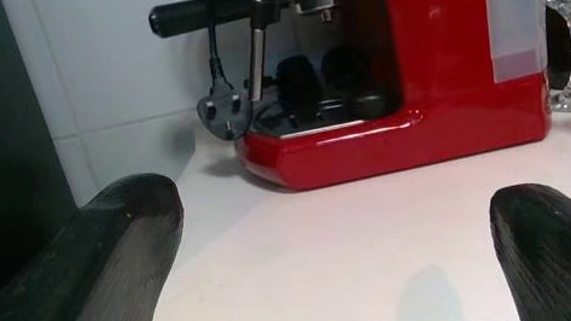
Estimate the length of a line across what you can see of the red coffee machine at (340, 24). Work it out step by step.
True size ≈ 31.5 cm
Edge pixels: (151, 24), (541, 24)
Apparent size = 541 − 151 = 390 px
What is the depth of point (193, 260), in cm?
30.0
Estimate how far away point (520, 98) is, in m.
0.37
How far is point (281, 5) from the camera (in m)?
0.42
